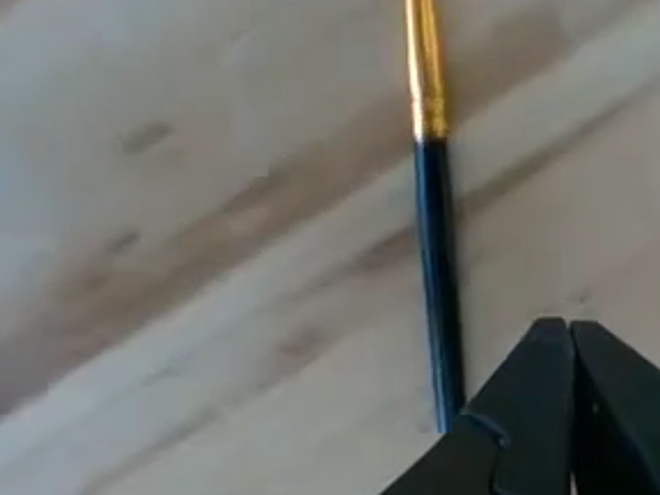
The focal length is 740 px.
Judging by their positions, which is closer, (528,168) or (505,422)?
(505,422)

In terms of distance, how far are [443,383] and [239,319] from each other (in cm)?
3.3

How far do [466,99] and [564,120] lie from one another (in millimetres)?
15

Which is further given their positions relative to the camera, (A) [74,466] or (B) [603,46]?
(A) [74,466]

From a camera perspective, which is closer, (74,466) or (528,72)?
(528,72)

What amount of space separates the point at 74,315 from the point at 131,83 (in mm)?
35

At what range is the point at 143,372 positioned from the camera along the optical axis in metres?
0.120

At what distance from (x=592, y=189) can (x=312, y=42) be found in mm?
46

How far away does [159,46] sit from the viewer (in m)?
0.105

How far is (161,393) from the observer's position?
12.1 cm

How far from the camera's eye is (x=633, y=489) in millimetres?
63

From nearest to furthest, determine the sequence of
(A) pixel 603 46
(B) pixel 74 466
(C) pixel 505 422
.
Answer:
(C) pixel 505 422 < (A) pixel 603 46 < (B) pixel 74 466

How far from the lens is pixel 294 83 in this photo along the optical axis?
0.105 meters

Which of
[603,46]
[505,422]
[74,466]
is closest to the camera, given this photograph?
[505,422]

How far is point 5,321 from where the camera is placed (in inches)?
4.65

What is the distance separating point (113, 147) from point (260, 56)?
24 millimetres

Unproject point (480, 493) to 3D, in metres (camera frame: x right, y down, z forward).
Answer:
(0.012, 0.019, 0.058)

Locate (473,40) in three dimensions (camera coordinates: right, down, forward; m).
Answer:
(0.020, -0.029, 0.102)

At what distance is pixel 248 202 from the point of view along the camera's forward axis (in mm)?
111

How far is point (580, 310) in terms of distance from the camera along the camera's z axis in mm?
115

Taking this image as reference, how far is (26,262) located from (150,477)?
0.127 ft

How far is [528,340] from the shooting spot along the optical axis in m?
0.090

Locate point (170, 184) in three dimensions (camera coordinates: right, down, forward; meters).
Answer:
(-0.021, -0.009, 0.111)
